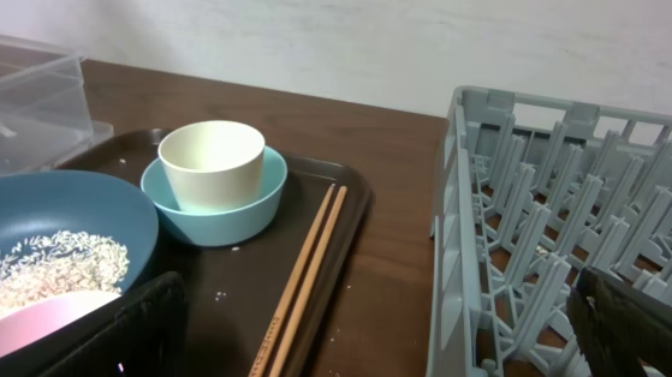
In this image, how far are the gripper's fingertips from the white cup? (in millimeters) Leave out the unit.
278

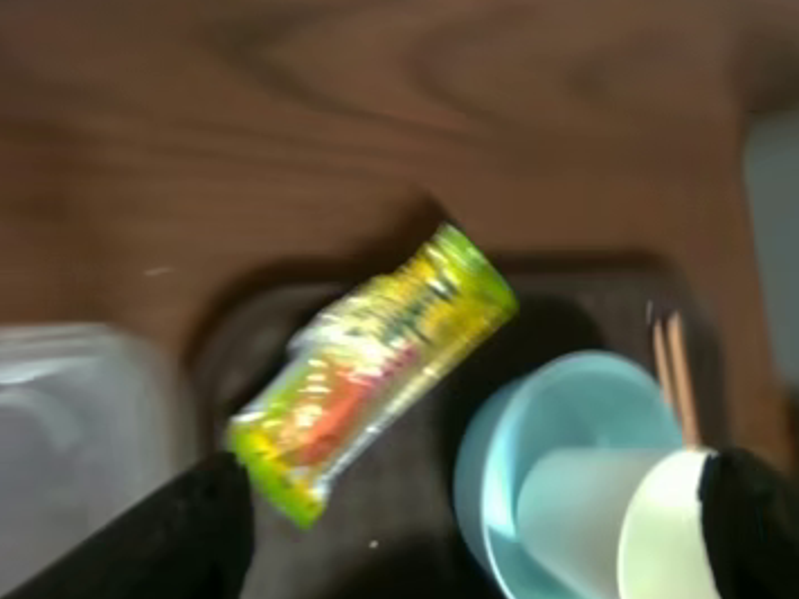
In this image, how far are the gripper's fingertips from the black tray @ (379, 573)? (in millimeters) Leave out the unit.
259

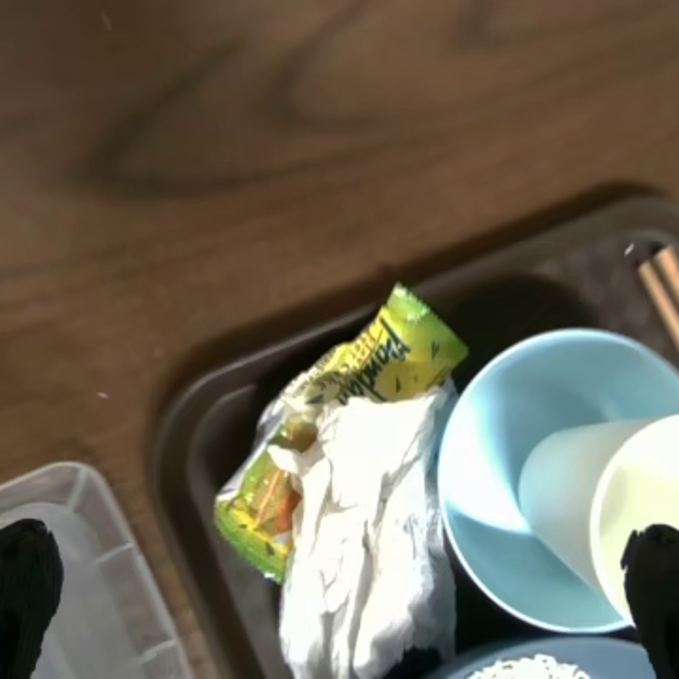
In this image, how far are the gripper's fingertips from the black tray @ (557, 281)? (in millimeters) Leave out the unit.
240

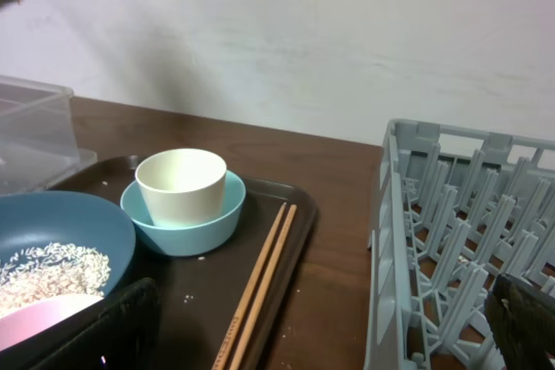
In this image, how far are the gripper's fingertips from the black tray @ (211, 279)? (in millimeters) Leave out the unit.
238

